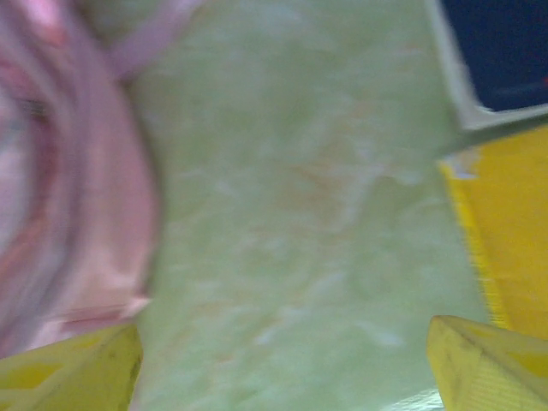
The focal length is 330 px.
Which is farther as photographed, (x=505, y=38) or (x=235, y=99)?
(x=235, y=99)

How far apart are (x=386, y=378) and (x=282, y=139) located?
0.156 meters

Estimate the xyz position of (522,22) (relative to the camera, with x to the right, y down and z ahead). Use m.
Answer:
(0.129, -0.096, 0.173)

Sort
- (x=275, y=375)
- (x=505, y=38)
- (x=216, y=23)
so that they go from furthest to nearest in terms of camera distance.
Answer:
(x=216, y=23)
(x=275, y=375)
(x=505, y=38)

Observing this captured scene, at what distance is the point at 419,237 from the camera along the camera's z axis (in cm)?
19.1

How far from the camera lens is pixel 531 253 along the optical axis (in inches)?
6.56

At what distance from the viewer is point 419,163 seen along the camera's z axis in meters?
0.193

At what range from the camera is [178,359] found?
22.4 cm

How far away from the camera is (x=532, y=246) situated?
6.56 inches

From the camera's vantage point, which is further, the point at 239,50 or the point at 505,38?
the point at 239,50

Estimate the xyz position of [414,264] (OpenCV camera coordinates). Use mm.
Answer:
(79, 33, 190)

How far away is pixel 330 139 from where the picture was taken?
0.208 m

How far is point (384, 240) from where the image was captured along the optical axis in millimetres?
196

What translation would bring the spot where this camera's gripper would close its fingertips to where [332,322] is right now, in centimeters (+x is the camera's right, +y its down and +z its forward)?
(3.2, 3.3, 10.7)

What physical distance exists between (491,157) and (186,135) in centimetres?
19.0

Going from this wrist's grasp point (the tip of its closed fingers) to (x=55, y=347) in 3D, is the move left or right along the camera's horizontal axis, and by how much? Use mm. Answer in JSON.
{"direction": "left", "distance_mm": 53}

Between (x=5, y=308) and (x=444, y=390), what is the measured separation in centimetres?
20.9

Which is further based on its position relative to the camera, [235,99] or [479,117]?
[235,99]

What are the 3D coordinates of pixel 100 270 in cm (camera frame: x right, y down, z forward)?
(-10.1, 3.7, 19.1)

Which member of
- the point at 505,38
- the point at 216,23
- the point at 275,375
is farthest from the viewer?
the point at 216,23

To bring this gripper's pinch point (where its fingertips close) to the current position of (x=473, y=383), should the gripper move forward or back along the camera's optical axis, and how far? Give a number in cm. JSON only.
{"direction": "back", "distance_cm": 2.0}

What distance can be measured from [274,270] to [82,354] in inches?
5.71

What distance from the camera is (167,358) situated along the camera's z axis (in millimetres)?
227

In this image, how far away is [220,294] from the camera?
0.220 m

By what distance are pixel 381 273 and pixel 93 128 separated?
0.628ft

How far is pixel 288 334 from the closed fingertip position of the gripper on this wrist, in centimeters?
12.2

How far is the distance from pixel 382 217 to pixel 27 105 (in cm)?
22.8
